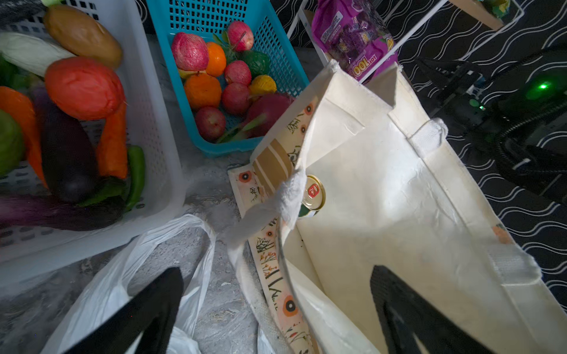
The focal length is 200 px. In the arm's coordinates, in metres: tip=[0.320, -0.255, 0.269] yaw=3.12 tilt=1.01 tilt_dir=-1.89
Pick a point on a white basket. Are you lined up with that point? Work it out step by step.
White basket: pixel (58, 247)
Spot straight below the gripper: (206, 278)
Offset right in the image ≈ -0.139 m
Offset up in the image ≈ 0.024 m
Image right, in the arm's axes = (cos(yaw), sin(yaw)) = (cos(3.12), sin(3.12)) = (-1.000, 0.022)
Image up, in the arm's axes = (-sin(yaw), cos(yaw)) = (-0.022, -1.000)
Move = offset right × image right + offset up × image up = -0.139 × (-1.000, 0.022) + 0.024 × (-0.022, -1.000) = (0.138, -0.027) m
New position = tip + move = (0.320, -0.255) + (0.138, -0.027) = (0.458, -0.282) m
Length of the move = √(0.138² + (-0.027)²) = 0.141 m
Lined up (within 0.02 m)? 0.141 ≥ 0.02, so no
